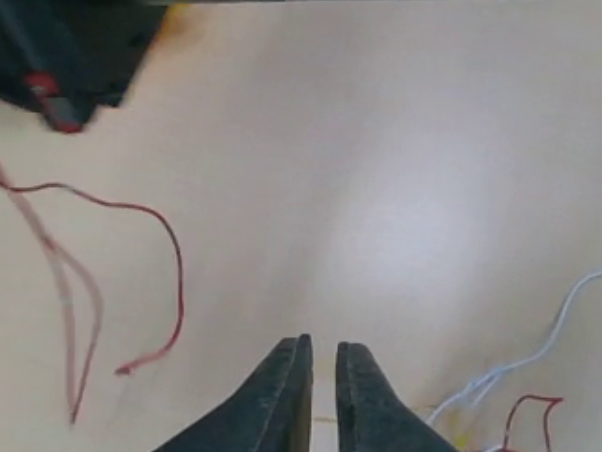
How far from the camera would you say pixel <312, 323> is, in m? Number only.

0.360

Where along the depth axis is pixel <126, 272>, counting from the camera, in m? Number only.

0.381

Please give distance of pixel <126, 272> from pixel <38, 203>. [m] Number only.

0.065

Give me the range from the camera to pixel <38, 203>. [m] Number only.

0.401

